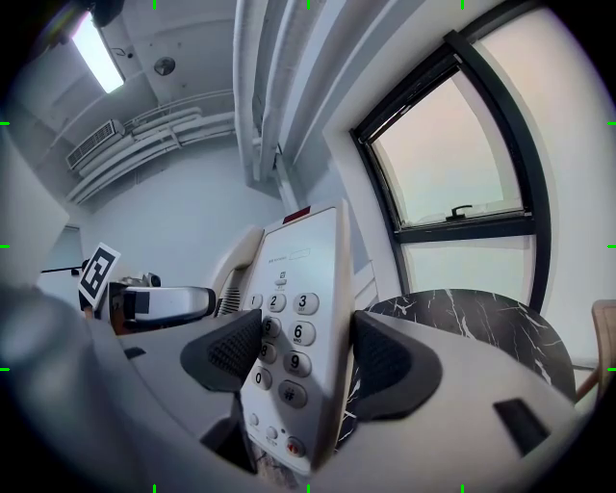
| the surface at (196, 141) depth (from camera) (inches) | 53.3 |
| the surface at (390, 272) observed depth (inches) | 39.8 |
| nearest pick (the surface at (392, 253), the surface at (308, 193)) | surface at (392, 253) |
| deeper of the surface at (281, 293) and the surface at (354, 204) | surface at (354, 204) |
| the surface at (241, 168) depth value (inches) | 68.8 |
